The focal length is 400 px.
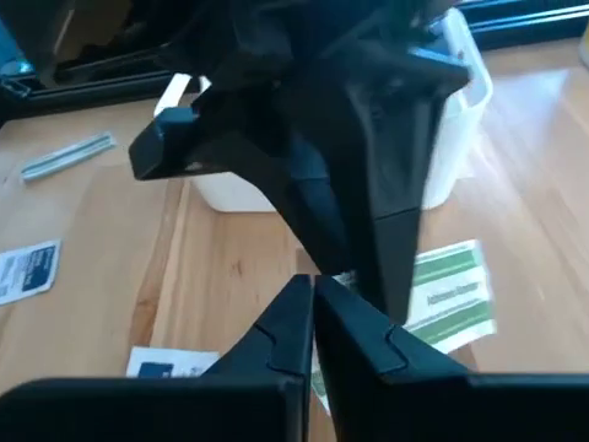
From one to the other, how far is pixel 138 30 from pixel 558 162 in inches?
11.65

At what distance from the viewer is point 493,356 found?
203 mm

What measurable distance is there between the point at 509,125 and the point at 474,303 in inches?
9.13

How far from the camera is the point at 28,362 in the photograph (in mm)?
229

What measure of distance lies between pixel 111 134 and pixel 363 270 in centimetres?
34.6

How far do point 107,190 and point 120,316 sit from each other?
12.8cm

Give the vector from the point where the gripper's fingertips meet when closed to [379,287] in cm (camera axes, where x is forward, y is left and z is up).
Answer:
(1.1, -1.9, -0.1)

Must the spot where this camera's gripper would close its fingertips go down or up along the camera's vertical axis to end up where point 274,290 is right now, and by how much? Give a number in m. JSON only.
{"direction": "down", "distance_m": 0.024}

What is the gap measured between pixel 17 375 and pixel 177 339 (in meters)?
0.096

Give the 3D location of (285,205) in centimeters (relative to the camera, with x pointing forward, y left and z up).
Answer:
(13.7, 0.3, 0.5)

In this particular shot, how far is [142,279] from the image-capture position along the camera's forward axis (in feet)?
0.857

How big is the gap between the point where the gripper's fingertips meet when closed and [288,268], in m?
0.145

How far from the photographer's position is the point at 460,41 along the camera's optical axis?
273 millimetres

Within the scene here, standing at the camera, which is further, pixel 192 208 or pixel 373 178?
pixel 192 208

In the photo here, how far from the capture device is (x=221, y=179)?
0.258 meters

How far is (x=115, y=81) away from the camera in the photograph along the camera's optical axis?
419 millimetres

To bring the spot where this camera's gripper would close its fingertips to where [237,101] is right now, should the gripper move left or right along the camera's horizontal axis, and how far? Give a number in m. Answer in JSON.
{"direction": "left", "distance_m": 0.025}

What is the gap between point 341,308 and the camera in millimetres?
82

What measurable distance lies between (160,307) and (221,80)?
0.177m

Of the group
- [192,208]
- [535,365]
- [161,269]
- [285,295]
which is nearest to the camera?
[285,295]

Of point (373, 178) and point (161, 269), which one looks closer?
point (373, 178)

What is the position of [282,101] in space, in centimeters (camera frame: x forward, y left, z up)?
(11.2, 0.3, 3.4)

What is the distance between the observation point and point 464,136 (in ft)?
0.756

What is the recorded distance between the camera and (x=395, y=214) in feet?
0.393

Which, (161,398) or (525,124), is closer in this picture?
(161,398)

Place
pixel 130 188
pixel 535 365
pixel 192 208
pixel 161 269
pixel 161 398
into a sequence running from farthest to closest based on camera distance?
1. pixel 130 188
2. pixel 192 208
3. pixel 161 269
4. pixel 535 365
5. pixel 161 398

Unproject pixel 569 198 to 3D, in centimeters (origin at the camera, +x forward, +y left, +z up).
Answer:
(26.5, -18.1, 1.5)
